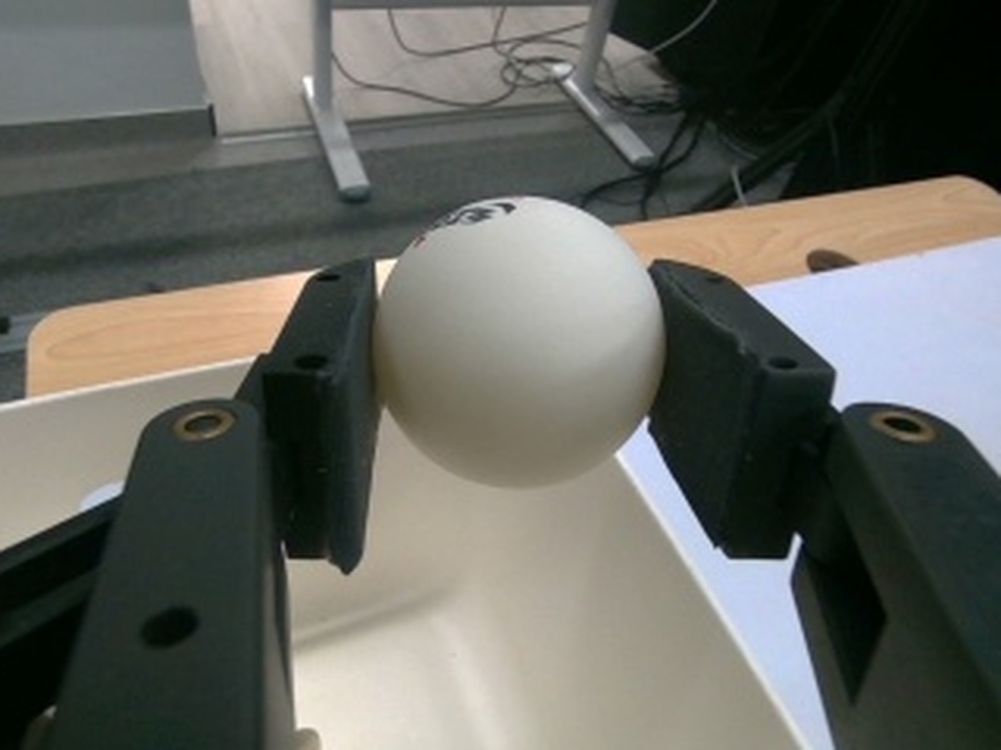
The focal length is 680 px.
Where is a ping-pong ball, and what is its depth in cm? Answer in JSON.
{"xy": [517, 329], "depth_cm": 9.6}
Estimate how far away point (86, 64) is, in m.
1.49
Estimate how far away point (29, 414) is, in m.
0.16
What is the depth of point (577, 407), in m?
0.10
